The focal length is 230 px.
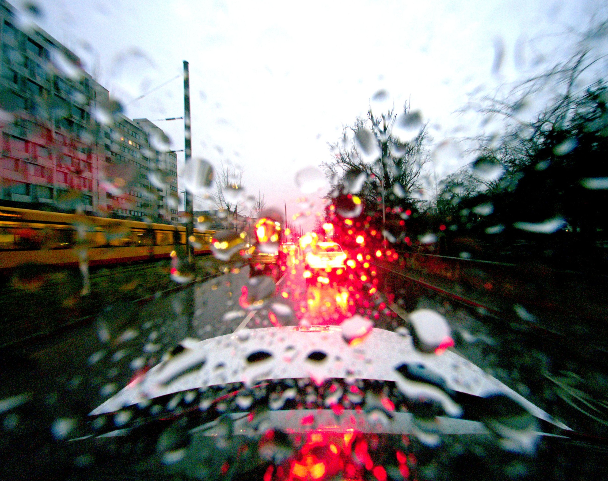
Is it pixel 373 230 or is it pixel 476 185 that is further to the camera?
pixel 373 230

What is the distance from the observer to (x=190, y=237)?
1075cm

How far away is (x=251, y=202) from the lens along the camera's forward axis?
25482 mm

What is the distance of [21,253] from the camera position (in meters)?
9.39

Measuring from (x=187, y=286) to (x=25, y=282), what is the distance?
277 inches

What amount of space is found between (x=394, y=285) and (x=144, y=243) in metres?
17.1

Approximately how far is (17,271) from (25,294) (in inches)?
168

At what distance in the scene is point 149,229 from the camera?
55.6 feet

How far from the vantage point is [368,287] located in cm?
734

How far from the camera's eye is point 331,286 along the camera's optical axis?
9.18m

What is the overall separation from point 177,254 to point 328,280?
16.6 meters

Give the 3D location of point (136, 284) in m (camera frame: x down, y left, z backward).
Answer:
(1.45, 5.58, -7.40)

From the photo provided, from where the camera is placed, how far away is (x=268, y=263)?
11807mm

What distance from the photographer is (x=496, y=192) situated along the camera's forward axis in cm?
871

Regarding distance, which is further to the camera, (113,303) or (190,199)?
(190,199)

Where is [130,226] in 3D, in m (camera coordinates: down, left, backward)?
(-0.83, 11.87, -15.15)

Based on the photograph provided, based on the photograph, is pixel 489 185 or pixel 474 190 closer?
pixel 489 185

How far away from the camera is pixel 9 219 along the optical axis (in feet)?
29.2

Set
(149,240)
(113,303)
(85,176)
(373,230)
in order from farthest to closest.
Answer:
(373,230) → (149,240) → (85,176) → (113,303)

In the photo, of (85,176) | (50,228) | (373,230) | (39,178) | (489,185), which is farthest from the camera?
(39,178)

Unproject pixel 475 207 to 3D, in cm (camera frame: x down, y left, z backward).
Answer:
(-136, -726, -988)

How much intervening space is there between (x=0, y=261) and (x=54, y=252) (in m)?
1.85

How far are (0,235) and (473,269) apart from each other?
1680cm
